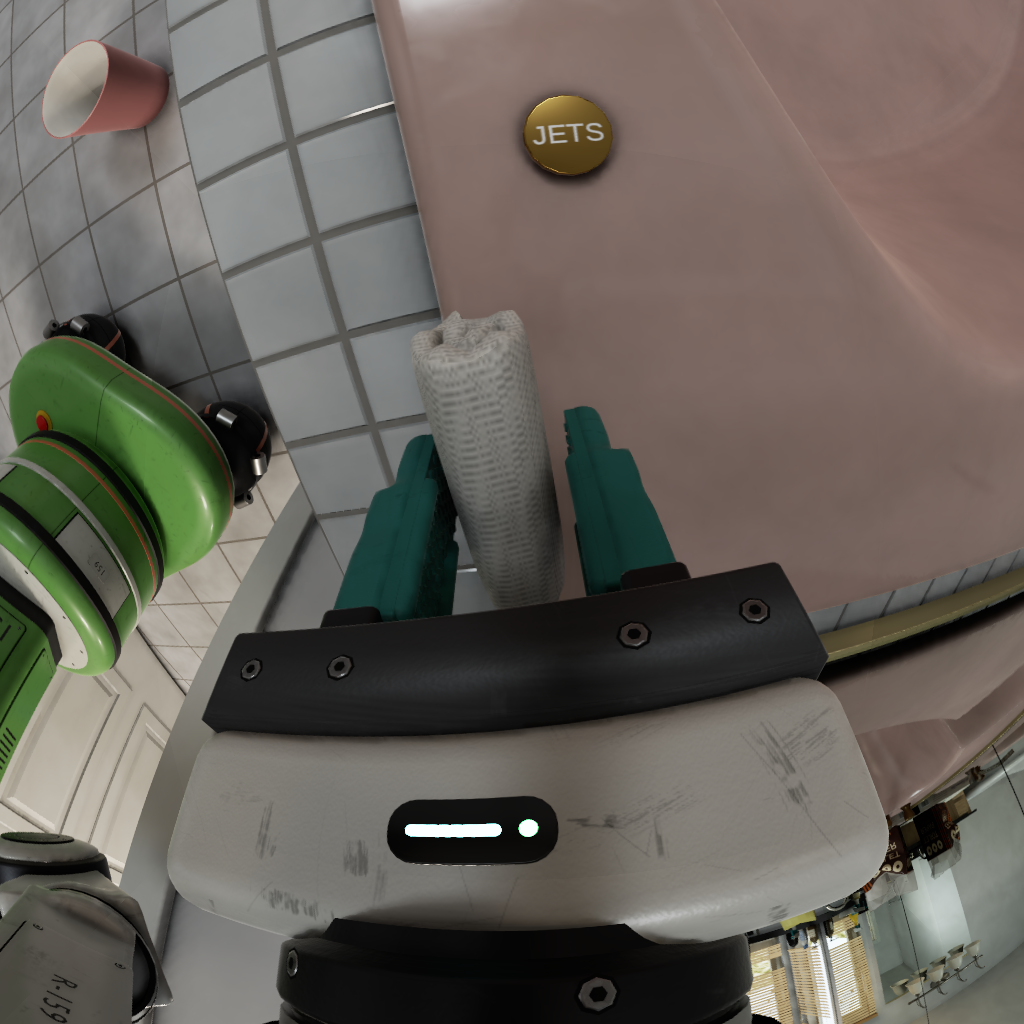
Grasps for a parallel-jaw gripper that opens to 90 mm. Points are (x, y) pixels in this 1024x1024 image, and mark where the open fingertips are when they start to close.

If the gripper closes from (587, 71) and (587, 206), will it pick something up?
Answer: Yes

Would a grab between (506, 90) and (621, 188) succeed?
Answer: Yes

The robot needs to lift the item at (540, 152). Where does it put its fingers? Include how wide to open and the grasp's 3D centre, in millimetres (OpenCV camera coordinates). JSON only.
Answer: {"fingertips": [[507, 99], [622, 176]], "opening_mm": 58, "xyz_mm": [22, -152, 146]}

